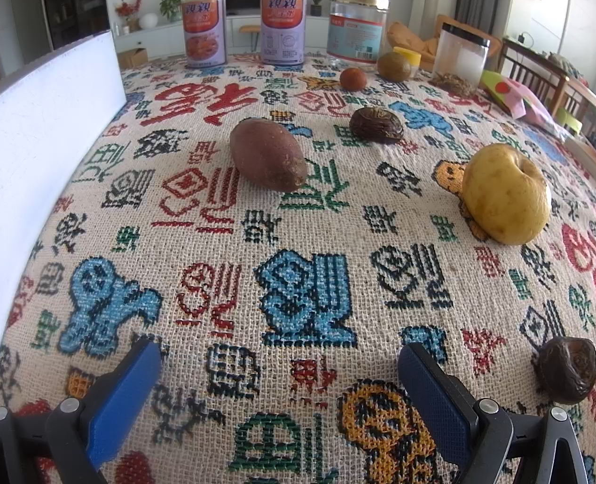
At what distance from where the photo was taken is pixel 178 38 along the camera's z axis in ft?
6.526

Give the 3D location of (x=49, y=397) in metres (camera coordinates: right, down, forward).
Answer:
(-0.112, 0.069, 0.080)

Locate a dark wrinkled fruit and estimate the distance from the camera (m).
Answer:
(375, 125), 0.212 m

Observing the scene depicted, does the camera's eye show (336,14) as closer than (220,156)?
No

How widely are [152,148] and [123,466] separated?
21.5cm

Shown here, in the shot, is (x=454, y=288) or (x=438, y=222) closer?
(x=454, y=288)

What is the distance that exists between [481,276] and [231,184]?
161 mm

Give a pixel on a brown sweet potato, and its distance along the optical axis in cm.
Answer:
(266, 155), 15.1 cm

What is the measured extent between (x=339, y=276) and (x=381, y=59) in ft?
1.165

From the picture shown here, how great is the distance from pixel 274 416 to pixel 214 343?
0.127 feet

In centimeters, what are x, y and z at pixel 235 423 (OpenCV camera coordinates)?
(-2.2, 6.7, 9.0)

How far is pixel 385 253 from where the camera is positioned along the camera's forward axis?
0.148 m

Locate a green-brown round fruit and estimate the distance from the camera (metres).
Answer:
(393, 64), 0.334 metres

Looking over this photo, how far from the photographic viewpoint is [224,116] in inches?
9.51

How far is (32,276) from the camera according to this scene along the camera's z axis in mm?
120

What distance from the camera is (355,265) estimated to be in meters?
0.141

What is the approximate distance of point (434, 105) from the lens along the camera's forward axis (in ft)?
1.040

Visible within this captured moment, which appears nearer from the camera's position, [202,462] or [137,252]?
[202,462]

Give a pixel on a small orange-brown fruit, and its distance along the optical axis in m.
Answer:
(353,78), 0.292 m

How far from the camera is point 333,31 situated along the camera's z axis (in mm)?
344

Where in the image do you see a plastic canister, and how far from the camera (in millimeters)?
[461, 55], 337 millimeters

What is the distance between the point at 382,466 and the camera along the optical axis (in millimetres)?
81

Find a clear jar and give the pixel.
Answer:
(358, 26)
